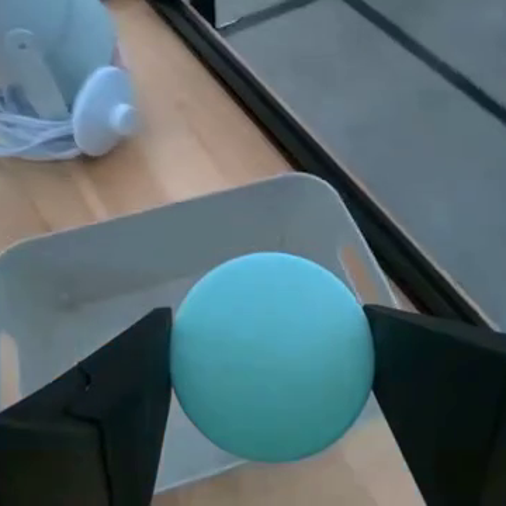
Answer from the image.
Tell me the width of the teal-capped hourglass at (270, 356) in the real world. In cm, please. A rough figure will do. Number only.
4
